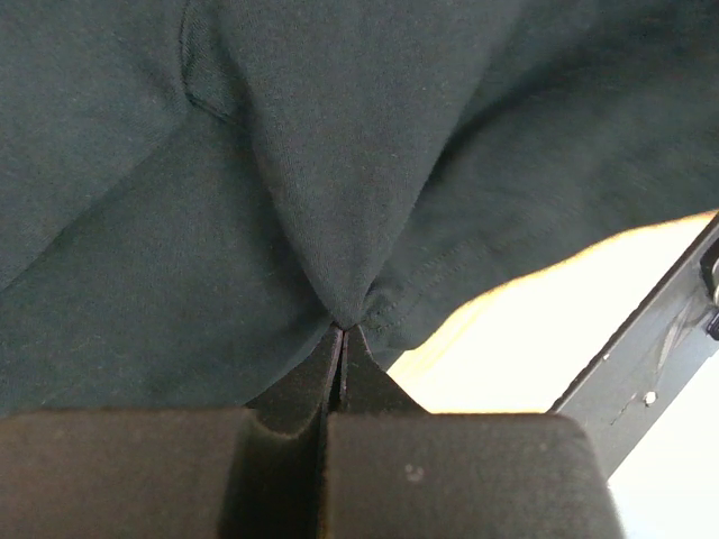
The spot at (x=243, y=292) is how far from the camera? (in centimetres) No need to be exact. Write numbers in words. Fifteen centimetres
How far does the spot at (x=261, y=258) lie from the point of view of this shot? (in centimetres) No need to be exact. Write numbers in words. Fifteen centimetres
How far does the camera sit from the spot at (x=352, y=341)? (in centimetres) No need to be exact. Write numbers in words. Twelve centimetres
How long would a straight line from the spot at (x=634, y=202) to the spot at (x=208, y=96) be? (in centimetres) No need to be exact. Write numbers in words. Eighteen centimetres
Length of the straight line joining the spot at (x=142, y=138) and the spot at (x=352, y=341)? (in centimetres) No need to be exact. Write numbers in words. Eight centimetres
